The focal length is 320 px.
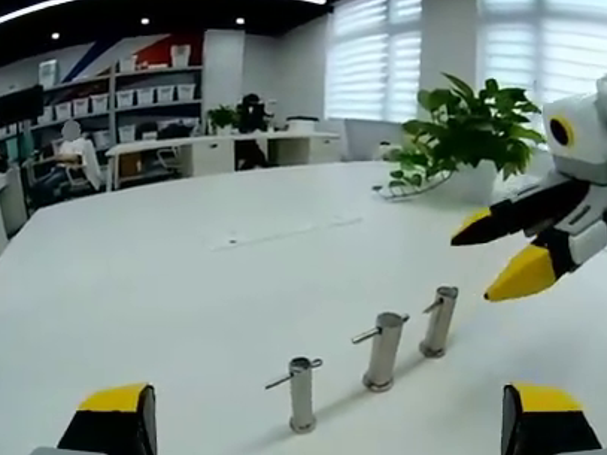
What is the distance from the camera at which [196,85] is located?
15.317 feet

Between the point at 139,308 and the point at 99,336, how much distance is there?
63mm

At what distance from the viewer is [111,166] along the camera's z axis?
8.670 feet

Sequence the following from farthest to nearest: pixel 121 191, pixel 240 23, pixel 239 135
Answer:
pixel 240 23, pixel 239 135, pixel 121 191

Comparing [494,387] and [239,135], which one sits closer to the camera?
[494,387]

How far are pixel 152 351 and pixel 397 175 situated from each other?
0.683 meters

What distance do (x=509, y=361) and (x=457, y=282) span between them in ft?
0.512

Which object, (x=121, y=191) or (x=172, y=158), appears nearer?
(x=121, y=191)

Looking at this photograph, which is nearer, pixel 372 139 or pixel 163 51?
pixel 372 139

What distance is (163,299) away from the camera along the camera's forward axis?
0.340m

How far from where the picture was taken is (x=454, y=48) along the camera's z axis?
2376 millimetres

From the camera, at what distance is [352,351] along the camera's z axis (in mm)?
268

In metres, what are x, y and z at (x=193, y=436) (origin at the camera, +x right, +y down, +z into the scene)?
(-0.080, 0.143, 0.176)

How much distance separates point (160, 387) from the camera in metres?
0.217

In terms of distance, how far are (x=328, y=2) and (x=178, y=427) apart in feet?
16.994

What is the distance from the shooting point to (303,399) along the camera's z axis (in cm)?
17.6

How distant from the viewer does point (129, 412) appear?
0.241ft

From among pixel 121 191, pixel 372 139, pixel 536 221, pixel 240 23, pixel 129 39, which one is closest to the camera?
pixel 536 221

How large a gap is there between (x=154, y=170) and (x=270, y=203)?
4068 mm

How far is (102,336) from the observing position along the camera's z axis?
26.7cm

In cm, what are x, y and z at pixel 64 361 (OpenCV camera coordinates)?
(-23.6, 12.3, 22.2)

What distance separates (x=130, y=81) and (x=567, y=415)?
550.3 centimetres

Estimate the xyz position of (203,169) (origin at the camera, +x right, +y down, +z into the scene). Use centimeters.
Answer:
(-93.3, -55.1, 282.9)
